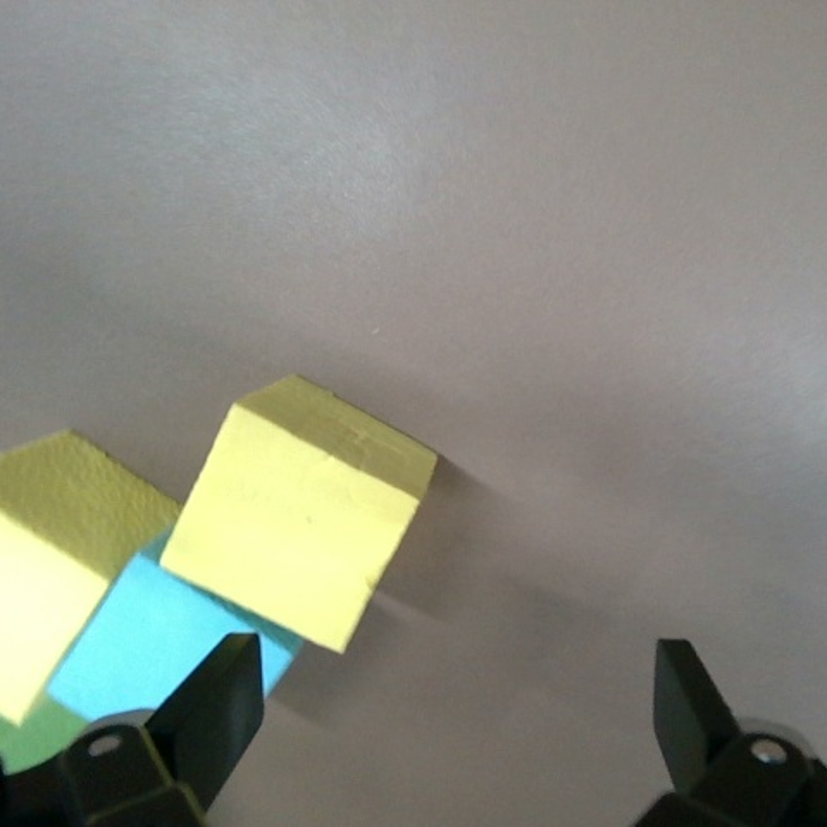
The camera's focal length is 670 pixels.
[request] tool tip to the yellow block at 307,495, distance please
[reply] 2.9 in
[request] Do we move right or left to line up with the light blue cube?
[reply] Left
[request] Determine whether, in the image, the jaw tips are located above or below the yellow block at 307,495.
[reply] Below
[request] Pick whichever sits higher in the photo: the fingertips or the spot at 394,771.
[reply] The fingertips
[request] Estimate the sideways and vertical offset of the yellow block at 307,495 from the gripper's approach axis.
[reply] 1.9 in left, then 1.4 in up
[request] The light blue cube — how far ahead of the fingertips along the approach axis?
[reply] 1.8 in
